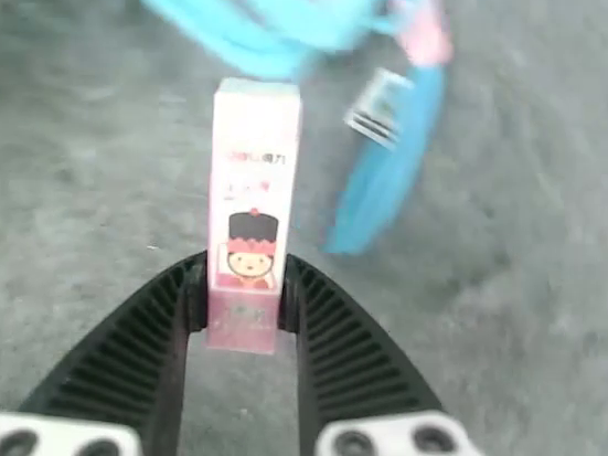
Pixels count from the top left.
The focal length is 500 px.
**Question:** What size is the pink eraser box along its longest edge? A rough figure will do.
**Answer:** Approximately 7 cm.

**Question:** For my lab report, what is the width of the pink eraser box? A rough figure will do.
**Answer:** It's about 2 cm across.

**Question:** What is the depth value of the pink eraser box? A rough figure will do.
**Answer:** 11 cm or so.

